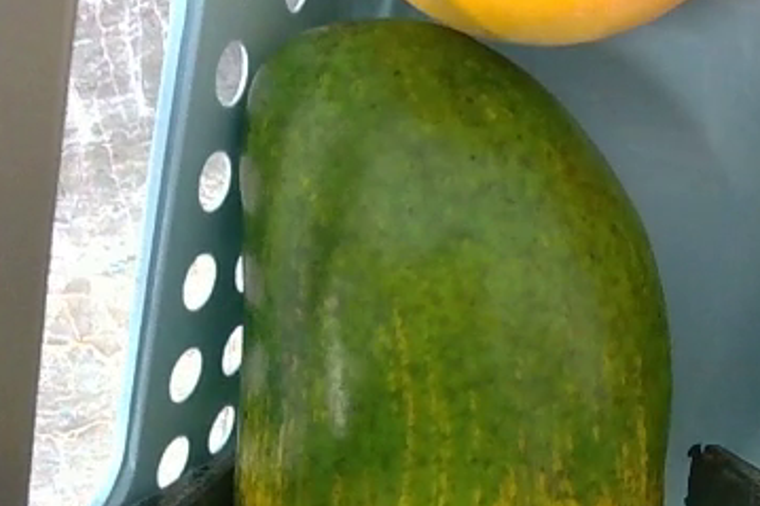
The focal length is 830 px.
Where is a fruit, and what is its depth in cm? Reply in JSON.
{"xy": [454, 371], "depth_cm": 10.0}
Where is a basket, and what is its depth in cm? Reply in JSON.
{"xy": [750, 174], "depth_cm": 14.0}
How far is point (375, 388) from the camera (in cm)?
10.0
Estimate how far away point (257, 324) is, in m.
0.108
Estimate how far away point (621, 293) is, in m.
0.108
